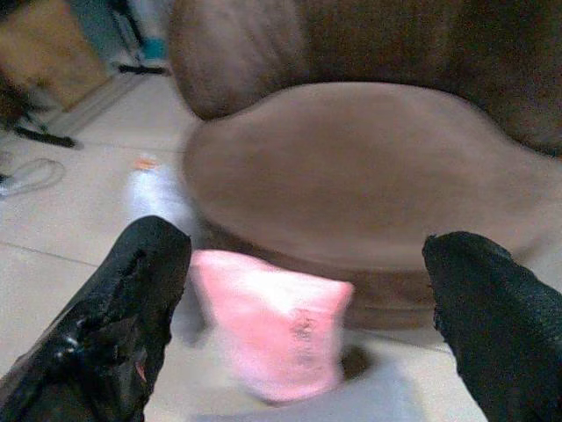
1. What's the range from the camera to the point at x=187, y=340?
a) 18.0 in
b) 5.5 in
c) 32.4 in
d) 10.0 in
c)
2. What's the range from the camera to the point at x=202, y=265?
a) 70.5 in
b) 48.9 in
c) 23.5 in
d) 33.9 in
c)
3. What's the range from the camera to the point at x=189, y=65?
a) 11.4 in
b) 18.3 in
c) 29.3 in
c)
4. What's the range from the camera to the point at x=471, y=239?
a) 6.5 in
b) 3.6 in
b)
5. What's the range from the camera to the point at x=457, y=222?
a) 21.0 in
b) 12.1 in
a)
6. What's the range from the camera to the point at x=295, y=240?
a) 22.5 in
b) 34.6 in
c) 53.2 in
a)
